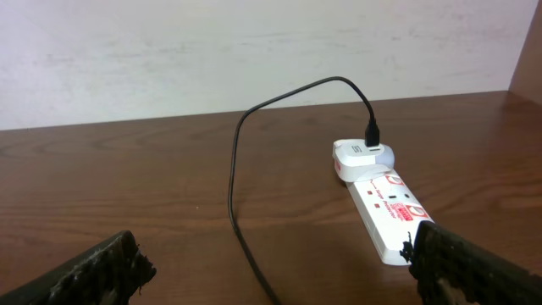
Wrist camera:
the spot at [30, 60] depth from viewpoint ... 0.55 meters
distance camera to the spot at [159, 268] ... 0.28 meters
Distance (the spot at [164, 21], the spot at [240, 155]) ... 0.30 meters
point-to-point distance the spot at [431, 48]–the spot at [159, 268] ... 0.63 meters
distance camera to the spot at [431, 48] ... 0.56 meters
measured depth of the spot at [240, 155] ... 0.45 meters
farther from viewpoint the spot at [164, 21] vs the spot at [284, 164] ... the spot at [164, 21]
